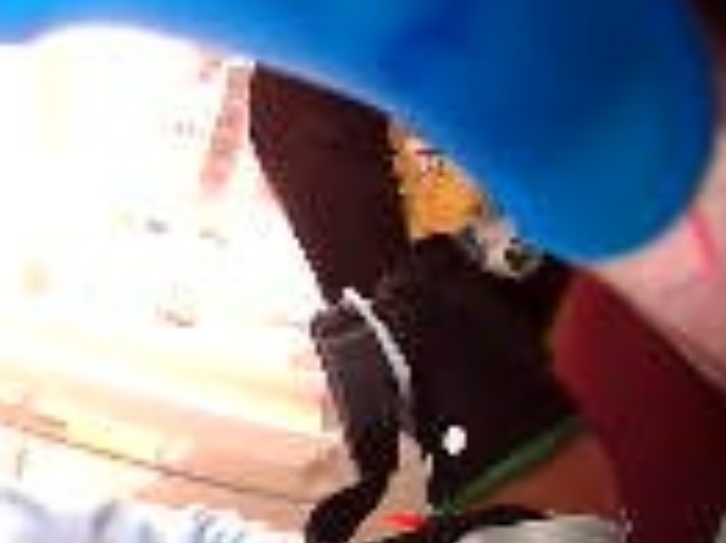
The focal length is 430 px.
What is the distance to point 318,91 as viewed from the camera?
504 mm

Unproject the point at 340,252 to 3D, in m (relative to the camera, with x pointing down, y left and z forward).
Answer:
(-0.022, 0.025, 0.530)

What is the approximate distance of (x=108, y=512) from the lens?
13.85 inches

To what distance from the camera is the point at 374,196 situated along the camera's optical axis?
0.526 meters

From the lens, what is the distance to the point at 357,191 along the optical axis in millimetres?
524

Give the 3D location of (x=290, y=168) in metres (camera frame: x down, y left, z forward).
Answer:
(-0.121, 0.079, 0.516)

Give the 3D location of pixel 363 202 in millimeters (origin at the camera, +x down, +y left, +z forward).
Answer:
(-79, -2, 526)

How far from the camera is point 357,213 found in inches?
20.71

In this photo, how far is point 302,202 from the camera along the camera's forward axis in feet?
1.714

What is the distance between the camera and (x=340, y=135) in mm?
513

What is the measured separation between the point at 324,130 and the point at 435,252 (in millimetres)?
184

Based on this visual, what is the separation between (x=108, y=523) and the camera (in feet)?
1.126

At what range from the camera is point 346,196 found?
0.524 metres
